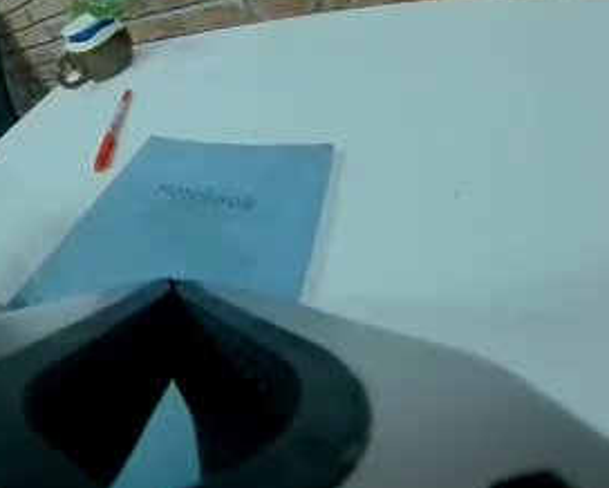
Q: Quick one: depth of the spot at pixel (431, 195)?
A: About 7.9 in.
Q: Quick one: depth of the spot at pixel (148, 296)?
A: About 3.9 in.
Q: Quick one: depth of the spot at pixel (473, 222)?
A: About 7.4 in.
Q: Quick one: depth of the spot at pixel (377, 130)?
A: About 9.2 in.
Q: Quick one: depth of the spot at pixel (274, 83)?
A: About 11.3 in.
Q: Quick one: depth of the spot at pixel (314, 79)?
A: About 11.1 in.
